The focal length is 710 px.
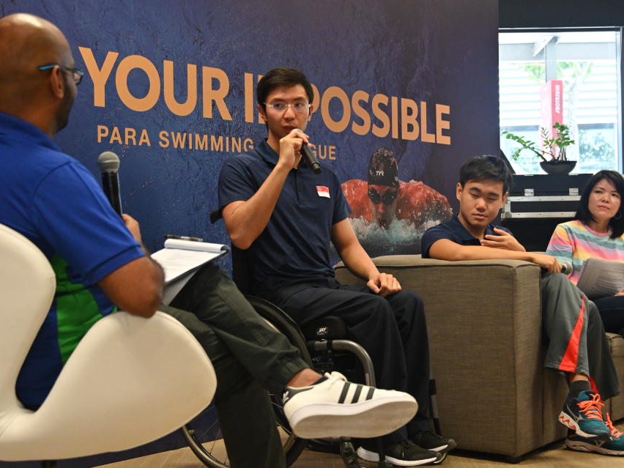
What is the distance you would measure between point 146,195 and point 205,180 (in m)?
0.29

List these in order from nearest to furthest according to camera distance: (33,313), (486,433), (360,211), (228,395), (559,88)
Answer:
(33,313) < (228,395) < (486,433) < (360,211) < (559,88)

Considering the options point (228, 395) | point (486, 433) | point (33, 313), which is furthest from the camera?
point (486, 433)

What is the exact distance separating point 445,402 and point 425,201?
5.00 feet

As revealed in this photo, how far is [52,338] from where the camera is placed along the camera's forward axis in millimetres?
1370

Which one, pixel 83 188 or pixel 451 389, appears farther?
pixel 451 389

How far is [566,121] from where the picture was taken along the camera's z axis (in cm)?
741

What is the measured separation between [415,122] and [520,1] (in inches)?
149

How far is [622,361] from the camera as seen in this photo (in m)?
3.15

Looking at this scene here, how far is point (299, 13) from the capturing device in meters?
3.33

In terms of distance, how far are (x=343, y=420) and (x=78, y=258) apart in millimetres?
677

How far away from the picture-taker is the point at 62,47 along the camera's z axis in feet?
4.68

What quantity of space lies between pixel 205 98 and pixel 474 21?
2089mm

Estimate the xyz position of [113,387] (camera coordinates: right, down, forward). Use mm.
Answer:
(-371, 286, 1342)

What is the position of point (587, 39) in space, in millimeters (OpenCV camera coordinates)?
(2807, -1983, 7239)

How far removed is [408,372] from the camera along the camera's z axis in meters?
2.40

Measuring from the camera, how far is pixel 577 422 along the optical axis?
8.83ft

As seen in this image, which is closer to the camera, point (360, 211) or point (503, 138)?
point (360, 211)

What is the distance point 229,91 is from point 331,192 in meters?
0.73

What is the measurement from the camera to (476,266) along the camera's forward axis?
8.58 feet

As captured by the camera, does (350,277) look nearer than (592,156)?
Yes

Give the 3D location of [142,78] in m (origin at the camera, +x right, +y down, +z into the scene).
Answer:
(-0.65, -0.60, 2.74)

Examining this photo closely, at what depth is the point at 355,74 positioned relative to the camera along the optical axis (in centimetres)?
363
